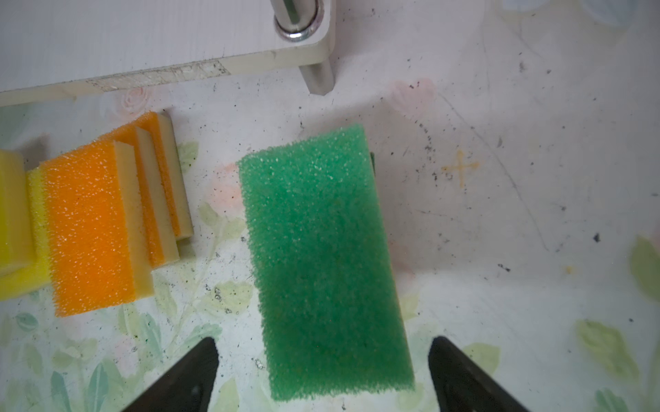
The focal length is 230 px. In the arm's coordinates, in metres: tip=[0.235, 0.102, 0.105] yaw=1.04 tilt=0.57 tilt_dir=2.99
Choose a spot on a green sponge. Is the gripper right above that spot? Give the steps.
Green sponge: at (335, 344)
Spot straight below the gripper: (333, 323)
Error right in the picture ≈ 0.001 m
Error up in the picture ≈ -0.010 m
Picture right, in the arm's axes = (cos(yaw), sin(yaw)) = (cos(1.04), sin(1.04)) = (0.506, 0.862)
Picture up, in the arm's axes = (-sin(yaw), cos(yaw)) = (-0.862, 0.506)
Move = error right × picture right + error up × picture up = 0.001 × (0.506, 0.862) + (-0.010) × (-0.862, 0.506) = (0.009, -0.004) m
New position = tip + move = (0.235, 0.102) + (0.009, -0.004) = (0.244, 0.098) m
Length of the move = √(0.009² + (-0.004)²) = 0.010 m
Lined up (within 0.02 m)? 0.010 < 0.02, so yes
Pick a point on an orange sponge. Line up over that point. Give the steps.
Orange sponge: at (97, 241)
Spot straight below the gripper: (333, 323)
Error right in the picture ≈ -0.174 m
Error up in the picture ≈ 0.040 m
Picture right, in the arm's axes = (cos(yaw), sin(yaw)) = (cos(1.04), sin(1.04)) = (0.506, 0.862)
Picture up, in the arm's axes = (-sin(yaw), cos(yaw)) = (-0.862, 0.506)
Move = error right × picture right + error up × picture up = -0.174 × (0.506, 0.862) + 0.040 × (-0.862, 0.506) = (-0.123, -0.130) m
New position = tip + move = (0.235, 0.102) + (-0.123, -0.130) = (0.112, -0.028) m
Length of the move = √((-0.123)² + (-0.130)²) = 0.179 m
Lined up before moving (within 0.02 m)? 0.179 ≥ 0.02, so no
